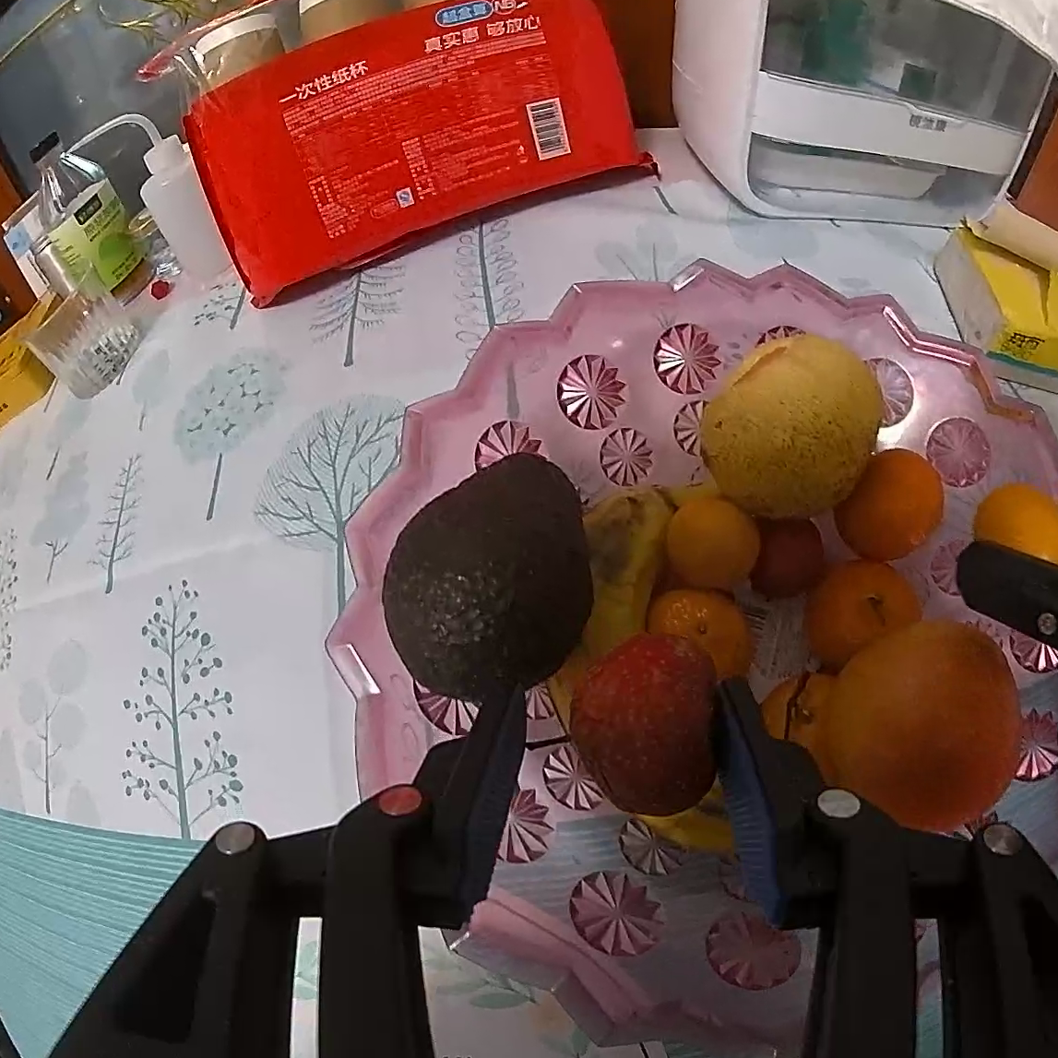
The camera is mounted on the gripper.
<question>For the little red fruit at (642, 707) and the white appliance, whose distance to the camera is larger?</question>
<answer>The white appliance.</answer>
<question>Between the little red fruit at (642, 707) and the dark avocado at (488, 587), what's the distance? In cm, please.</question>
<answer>5.3 cm.</answer>
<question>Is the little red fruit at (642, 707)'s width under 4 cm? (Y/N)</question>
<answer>Y.</answer>
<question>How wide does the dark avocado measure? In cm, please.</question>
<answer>5.8 cm.</answer>
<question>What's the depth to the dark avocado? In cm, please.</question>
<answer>13.3 cm.</answer>
